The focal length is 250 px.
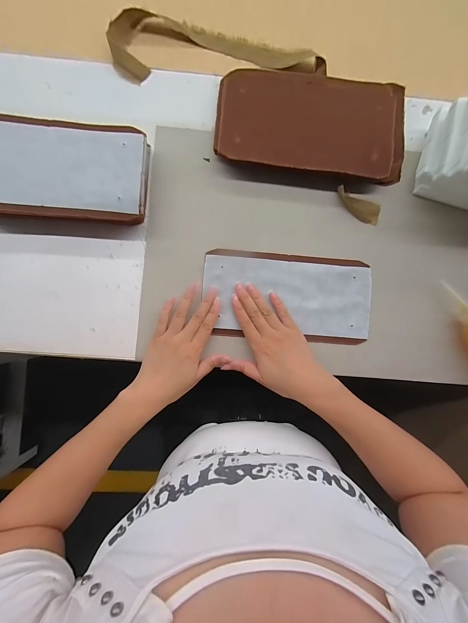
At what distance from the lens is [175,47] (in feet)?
1.324

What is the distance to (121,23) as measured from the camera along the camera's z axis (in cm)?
38.7

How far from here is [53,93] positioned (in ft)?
1.292

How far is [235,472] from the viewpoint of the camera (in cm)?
24.3

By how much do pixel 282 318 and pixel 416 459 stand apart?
9.69 inches

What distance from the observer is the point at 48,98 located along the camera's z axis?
39.7 centimetres

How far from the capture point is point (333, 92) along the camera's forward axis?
37.9cm

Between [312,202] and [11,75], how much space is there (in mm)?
490

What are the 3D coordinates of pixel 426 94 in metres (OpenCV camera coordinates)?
(0.309, -0.348, 0.409)

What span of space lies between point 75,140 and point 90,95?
4.10 inches

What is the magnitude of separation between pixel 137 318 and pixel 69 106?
1.157 feet

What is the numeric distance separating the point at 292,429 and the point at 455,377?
27.1 cm

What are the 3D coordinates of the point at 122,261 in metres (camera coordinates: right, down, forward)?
(-0.168, -0.076, 0.385)

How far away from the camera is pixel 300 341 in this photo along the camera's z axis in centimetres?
36.0

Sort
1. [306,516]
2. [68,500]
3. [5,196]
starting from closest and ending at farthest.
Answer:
[306,516] → [68,500] → [5,196]

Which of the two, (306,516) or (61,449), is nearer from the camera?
(306,516)

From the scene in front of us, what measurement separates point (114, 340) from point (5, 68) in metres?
0.433

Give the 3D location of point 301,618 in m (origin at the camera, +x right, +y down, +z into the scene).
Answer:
(0.042, 0.192, 0.159)

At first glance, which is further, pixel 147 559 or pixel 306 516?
pixel 306 516

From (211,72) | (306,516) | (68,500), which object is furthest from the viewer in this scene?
(211,72)

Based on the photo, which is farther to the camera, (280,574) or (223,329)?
(223,329)

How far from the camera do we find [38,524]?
0.281 meters

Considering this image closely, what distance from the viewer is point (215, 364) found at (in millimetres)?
358
